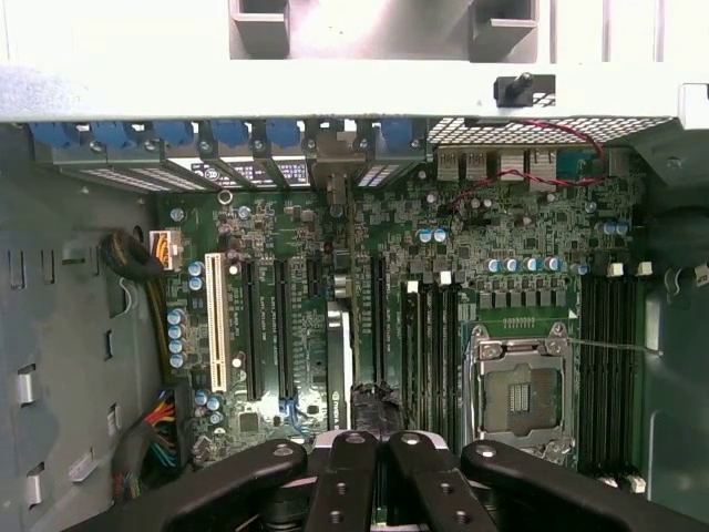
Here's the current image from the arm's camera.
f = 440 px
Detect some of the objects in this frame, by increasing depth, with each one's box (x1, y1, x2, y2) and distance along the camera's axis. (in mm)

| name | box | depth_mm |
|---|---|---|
| blue plastic clip | [29, 122, 80, 149] | 153 |
| blue plastic clip | [91, 122, 138, 150] | 155 |
| blue plastic clip | [153, 121, 194, 146] | 155 |
| blue plastic clip | [209, 120, 248, 147] | 157 |
| blue plastic clip | [266, 120, 300, 149] | 158 |
| blue plastic clip | [380, 119, 414, 150] | 161 |
| white PCI slot | [205, 254, 230, 392] | 267 |
| blue capacitor | [187, 262, 205, 277] | 269 |
| blue capacitor | [188, 277, 204, 291] | 269 |
| blue capacitor | [168, 339, 183, 354] | 270 |
| blue capacitor | [167, 309, 186, 325] | 270 |
| blue capacitor | [169, 352, 186, 369] | 270 |
| blue capacitor | [194, 390, 208, 406] | 276 |
| black RAM slot | [274, 260, 296, 398] | 278 |
| blue capacitor | [206, 396, 222, 411] | 278 |
| black RAM slot | [243, 260, 265, 401] | 280 |
| black RAM slot | [370, 257, 387, 385] | 280 |
| green computer motherboard | [158, 167, 643, 467] | 285 |

